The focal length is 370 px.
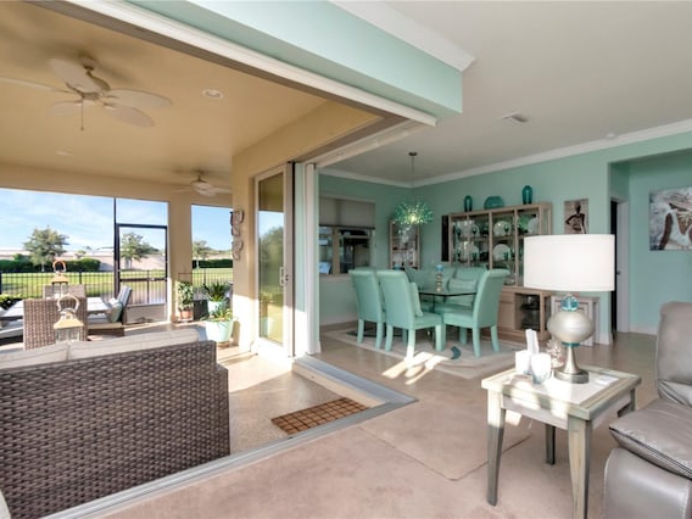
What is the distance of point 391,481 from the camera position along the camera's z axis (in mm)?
1910

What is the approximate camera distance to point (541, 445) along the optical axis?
228 centimetres

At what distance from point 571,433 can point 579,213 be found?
428cm

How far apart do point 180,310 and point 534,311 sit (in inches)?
241

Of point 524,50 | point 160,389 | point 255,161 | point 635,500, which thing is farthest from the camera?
point 255,161

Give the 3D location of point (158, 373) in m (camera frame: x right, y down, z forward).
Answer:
(-0.96, 0.59, 1.90)

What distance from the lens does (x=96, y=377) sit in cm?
172

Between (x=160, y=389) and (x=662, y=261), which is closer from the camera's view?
(x=160, y=389)

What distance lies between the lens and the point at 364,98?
7.43 ft

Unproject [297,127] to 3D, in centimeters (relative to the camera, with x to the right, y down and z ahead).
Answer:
(-49, -135, 378)

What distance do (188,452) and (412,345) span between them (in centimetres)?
264

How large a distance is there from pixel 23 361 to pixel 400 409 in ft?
7.45

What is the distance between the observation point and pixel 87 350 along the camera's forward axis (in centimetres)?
181

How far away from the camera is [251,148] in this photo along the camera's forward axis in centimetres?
475

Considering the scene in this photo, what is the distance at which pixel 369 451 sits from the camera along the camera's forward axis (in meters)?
2.21

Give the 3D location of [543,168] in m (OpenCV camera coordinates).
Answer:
(2.84, -1.30, 5.32)

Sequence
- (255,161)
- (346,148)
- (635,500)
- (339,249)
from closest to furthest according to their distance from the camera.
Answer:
(635,500), (346,148), (255,161), (339,249)

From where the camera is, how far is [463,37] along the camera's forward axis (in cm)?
245

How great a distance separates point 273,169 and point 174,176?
302 cm

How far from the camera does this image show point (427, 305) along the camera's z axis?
5258mm

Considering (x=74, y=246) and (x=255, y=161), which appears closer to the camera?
(x=255, y=161)

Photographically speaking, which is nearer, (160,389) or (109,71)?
(160,389)

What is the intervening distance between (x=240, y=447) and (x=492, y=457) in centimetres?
156
